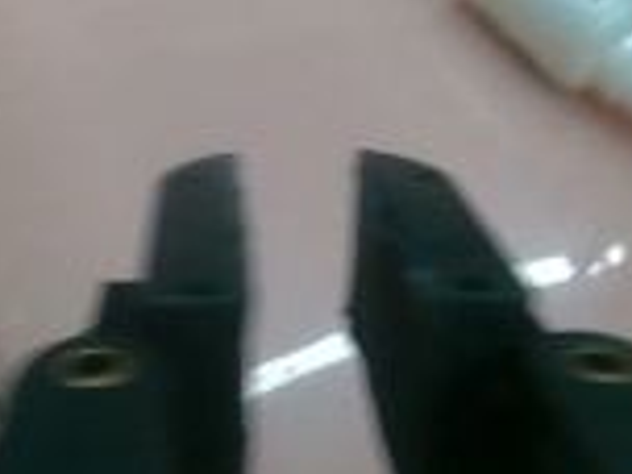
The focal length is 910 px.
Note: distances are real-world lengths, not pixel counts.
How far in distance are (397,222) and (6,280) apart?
0.439 feet

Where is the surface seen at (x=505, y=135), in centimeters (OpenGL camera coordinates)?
(5.1, 2.8, -25.5)

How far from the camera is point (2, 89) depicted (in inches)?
9.34

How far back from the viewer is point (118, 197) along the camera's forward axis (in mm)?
223

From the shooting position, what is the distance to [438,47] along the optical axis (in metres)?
0.271

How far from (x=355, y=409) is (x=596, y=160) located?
0.105 m

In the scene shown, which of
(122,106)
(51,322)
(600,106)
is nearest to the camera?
(51,322)

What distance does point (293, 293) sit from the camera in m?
0.215

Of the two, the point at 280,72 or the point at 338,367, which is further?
the point at 280,72

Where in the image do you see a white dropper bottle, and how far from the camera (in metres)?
(584, 14), 0.247 metres

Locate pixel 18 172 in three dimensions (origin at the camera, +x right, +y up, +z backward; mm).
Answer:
(-75, 16, -222)

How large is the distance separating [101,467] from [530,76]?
227 mm

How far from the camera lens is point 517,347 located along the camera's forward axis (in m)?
0.084

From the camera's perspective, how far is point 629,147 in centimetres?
25.8

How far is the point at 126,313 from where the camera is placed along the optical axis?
0.279 feet

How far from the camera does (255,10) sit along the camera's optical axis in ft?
0.883

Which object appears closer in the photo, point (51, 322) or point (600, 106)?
point (51, 322)

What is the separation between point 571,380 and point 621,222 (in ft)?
0.577
